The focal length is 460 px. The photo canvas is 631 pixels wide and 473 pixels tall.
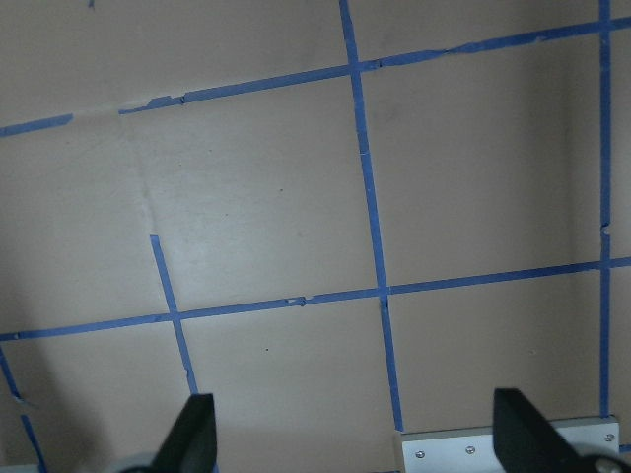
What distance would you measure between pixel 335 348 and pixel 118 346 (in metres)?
0.264

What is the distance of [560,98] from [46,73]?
52.1 centimetres

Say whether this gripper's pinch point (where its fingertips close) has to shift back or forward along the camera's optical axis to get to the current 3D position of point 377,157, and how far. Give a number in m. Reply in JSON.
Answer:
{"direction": "forward", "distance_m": 0.314}

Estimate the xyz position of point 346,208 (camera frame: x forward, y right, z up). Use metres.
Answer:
(0.491, 0.031, 0.030)

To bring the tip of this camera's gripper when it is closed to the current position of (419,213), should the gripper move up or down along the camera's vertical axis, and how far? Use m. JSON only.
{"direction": "up", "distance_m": 0.082}

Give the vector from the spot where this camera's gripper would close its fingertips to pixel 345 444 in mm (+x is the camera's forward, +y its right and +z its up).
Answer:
(413, 23, -203)

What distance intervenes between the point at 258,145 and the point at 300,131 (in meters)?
0.046

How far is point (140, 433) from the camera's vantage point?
59.2 cm

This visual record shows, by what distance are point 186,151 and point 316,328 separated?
0.245 meters

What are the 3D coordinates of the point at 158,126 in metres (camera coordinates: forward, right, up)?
(0.482, -0.167, 0.116)

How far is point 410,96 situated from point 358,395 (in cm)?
34.8

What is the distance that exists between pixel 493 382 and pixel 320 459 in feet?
0.772

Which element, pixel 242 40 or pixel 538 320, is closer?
pixel 242 40

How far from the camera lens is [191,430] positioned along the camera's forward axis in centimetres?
12.2

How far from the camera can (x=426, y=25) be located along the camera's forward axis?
1.434 feet

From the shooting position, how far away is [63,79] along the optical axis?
476mm

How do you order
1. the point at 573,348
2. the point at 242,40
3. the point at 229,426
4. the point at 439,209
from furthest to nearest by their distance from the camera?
the point at 229,426
the point at 573,348
the point at 439,209
the point at 242,40

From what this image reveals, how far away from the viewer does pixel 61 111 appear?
0.485 metres

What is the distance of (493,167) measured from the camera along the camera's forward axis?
46.8 centimetres

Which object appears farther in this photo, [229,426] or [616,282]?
[229,426]

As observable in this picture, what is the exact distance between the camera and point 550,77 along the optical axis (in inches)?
17.38

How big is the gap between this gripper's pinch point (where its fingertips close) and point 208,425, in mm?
50

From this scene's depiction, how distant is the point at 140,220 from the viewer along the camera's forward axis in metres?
0.512

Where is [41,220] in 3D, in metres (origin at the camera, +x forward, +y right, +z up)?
(0.520, -0.314, 0.019)

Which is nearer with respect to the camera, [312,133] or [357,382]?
[312,133]

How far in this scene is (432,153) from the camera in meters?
0.469

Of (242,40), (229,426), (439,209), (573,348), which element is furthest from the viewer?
(229,426)
